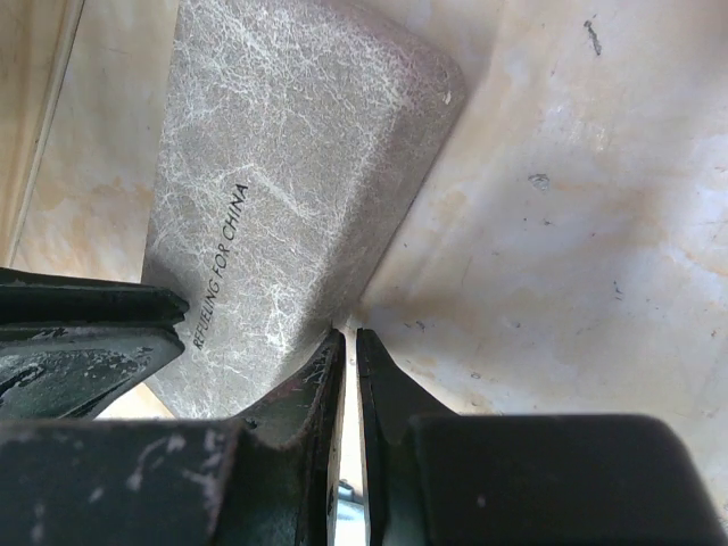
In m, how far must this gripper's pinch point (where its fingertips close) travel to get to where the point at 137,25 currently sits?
0.141

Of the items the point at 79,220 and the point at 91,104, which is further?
the point at 79,220

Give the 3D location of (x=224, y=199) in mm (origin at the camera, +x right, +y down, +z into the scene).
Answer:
(-37, -20, 118)

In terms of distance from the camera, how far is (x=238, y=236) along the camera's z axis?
12.0cm

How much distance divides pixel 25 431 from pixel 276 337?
0.092 metres

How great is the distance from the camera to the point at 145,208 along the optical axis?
20.1cm

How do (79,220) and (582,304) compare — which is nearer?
(582,304)

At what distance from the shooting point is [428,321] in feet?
0.447

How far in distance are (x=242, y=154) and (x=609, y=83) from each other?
0.083m

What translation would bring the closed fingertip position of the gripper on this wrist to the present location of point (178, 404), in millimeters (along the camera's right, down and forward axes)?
(-68, 29, 23)

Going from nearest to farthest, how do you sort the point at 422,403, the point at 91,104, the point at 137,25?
the point at 422,403
the point at 137,25
the point at 91,104

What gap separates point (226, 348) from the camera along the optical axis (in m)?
0.141

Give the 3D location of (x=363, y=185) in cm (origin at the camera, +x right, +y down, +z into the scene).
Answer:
(0.0, -1.9, 9.4)

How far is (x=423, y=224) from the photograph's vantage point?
0.126m

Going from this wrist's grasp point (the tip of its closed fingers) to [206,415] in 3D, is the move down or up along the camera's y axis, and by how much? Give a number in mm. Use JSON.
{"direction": "down", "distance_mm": 31}

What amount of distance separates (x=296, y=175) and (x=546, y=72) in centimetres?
6.0

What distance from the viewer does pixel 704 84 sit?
0.274 feet

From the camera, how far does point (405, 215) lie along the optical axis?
0.128 metres

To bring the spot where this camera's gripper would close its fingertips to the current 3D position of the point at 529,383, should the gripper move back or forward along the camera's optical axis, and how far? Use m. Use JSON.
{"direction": "back", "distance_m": 0.025}

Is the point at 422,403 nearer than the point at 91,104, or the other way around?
the point at 422,403

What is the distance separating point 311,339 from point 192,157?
6.0 cm

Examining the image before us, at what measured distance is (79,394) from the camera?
13.0cm

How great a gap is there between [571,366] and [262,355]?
0.281 ft

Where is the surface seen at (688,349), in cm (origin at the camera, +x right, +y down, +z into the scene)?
(7.3, 1.6, 9.9)

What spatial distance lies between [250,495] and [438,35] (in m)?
0.107

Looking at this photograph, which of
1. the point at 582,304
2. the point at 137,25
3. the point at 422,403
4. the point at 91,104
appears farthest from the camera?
the point at 91,104

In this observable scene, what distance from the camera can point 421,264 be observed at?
0.131m
